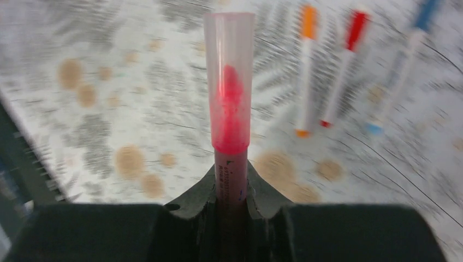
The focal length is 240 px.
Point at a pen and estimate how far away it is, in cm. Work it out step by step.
Position in the image: (401, 68)
Opposite edges: (393, 62), (410, 69)
Span in pixels = √((410 − 393)² + (69 − 62)²) = 18 px
Physical span ≈ 1.5 cm
Depth = focal length × physical span / span in pixels = 240 × 1.5 / 18 = 20.0 cm
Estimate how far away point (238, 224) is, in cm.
8.6
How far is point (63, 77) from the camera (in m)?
0.313
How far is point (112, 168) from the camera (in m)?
0.294
